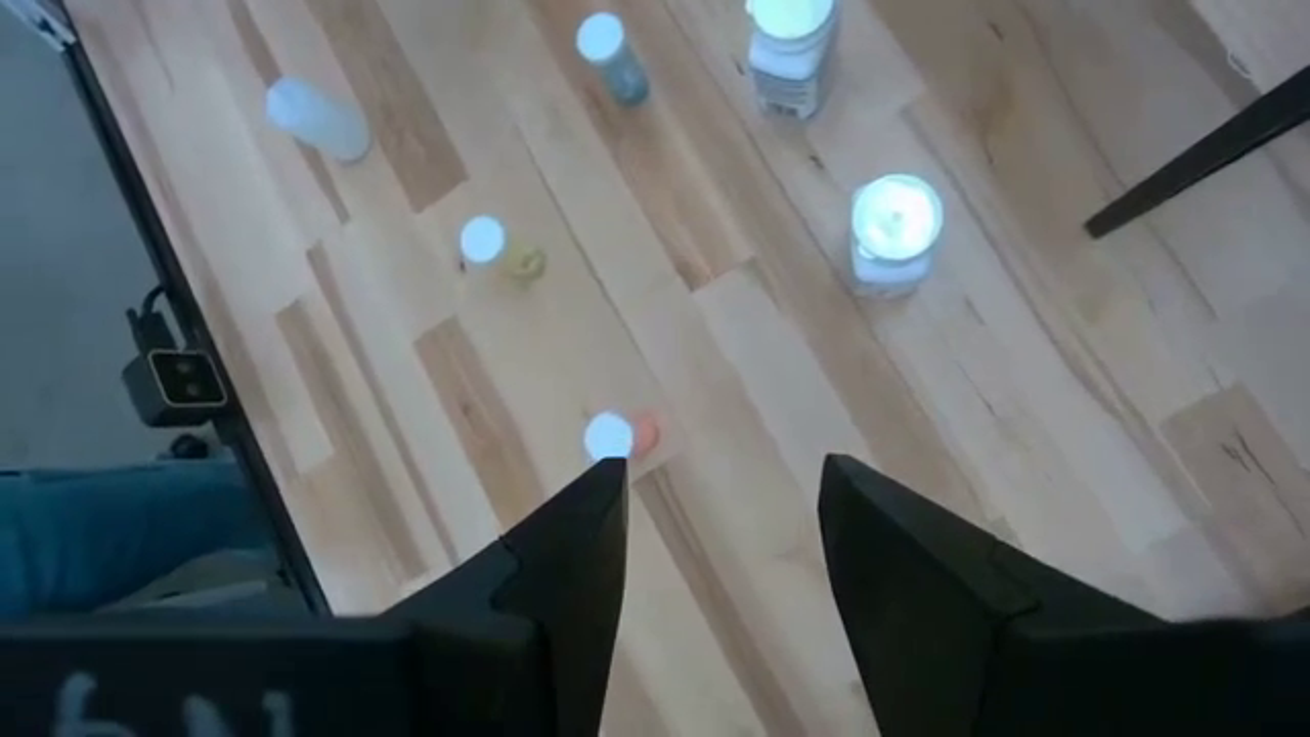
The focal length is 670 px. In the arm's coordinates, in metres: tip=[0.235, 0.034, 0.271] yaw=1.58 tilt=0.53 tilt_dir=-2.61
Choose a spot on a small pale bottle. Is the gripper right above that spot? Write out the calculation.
Small pale bottle: pixel (488, 248)
Where the gripper would land: (825, 452)
Error right in the image ≈ -0.175 m
Error up in the image ≈ 0.114 m
Image right, in the arm's axes = (cos(yaw), sin(yaw)) = (cos(1.58), sin(1.58)) = (-0.009, 1.000)
Image up, in the arm's axes = (-sin(yaw), cos(yaw)) = (-1.000, -0.009)
Move = error right × image right + error up × image up = -0.175 × (-0.009, 1.000) + 0.114 × (-1.000, -0.009) = (-0.112, -0.176) m
Goal = tip + move = (0.235, 0.034) + (-0.112, -0.176) = (0.123, -0.142) m
Length of the move = √((-0.112)² + (-0.176)²) = 0.209 m
Lined up (within 0.02 m)? 0.209 ≥ 0.02, so no
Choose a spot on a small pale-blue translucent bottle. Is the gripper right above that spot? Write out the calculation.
Small pale-blue translucent bottle: pixel (602, 39)
Where the gripper would land: (825, 452)
Error right in the image ≈ -0.107 m
Error up in the image ≈ 0.222 m
Image right, in the arm's axes = (cos(yaw), sin(yaw)) = (cos(1.58), sin(1.58)) = (-0.009, 1.000)
Image up, in the arm's axes = (-sin(yaw), cos(yaw)) = (-1.000, -0.009)
Move = error right × image right + error up × image up = -0.107 × (-0.009, 1.000) + 0.222 × (-1.000, -0.009) = (-0.221, -0.109) m
Goal = tip + move = (0.235, 0.034) + (-0.221, -0.109) = (0.014, -0.075) m
Length of the move = √((-0.221)² + (-0.109)²) = 0.246 m
Lined up (within 0.02 m)? 0.246 ≥ 0.02, so no
